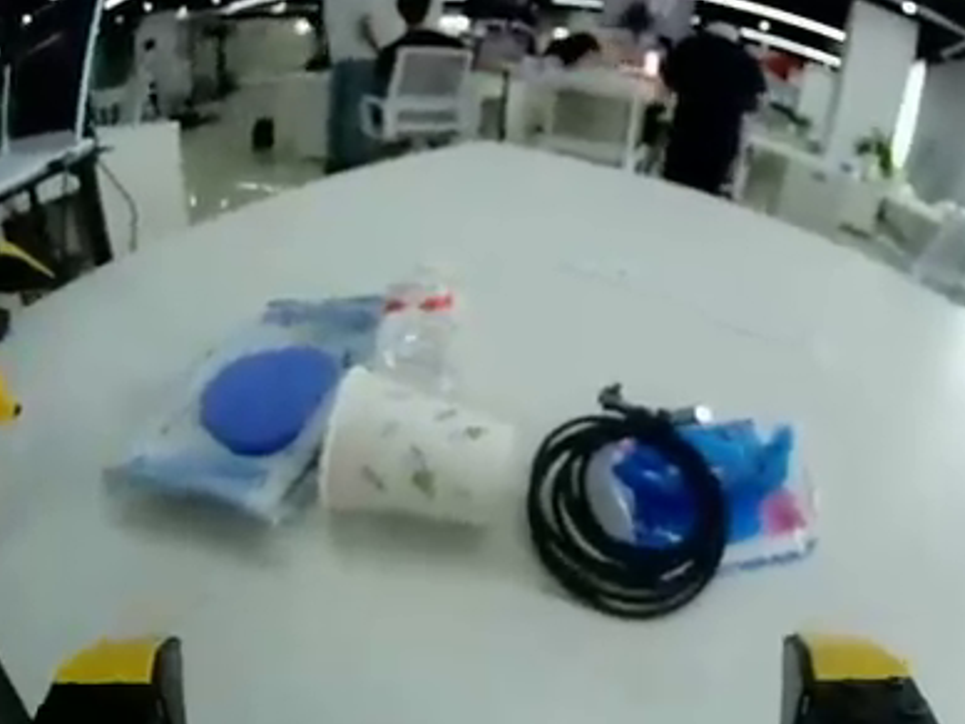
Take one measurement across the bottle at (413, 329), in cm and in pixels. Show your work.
Actual size ≈ 4.6 cm
Opposite edges: (379, 327), (454, 333)
Size in the image = √((454 - 379)² + (333 - 327)²) = 75 px
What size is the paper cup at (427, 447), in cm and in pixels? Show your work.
Actual size ≈ 8.1 cm
Opposite edges: (327, 438), (513, 455)
Size in the image = √((513 - 327)² + (455 - 438)²) = 187 px
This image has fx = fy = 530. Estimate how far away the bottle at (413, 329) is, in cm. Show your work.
Depth = focal length × actual size / size in the image = 530 × 4.6 / 75 = 32.5 cm
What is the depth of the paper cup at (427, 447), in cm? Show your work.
Depth = focal length × actual size / size in the image = 530 × 8.1 / 187 = 23.0 cm
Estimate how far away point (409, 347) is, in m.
0.30
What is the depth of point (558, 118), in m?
2.27
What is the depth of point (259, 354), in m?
0.34
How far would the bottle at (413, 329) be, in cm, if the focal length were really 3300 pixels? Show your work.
Depth = focal length × actual size / size in the image = 3300 × 4.6 / 75 = 202.4 cm
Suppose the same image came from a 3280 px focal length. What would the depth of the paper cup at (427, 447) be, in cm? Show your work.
Depth = focal length × actual size / size in the image = 3280 × 8.1 / 187 = 142.1 cm
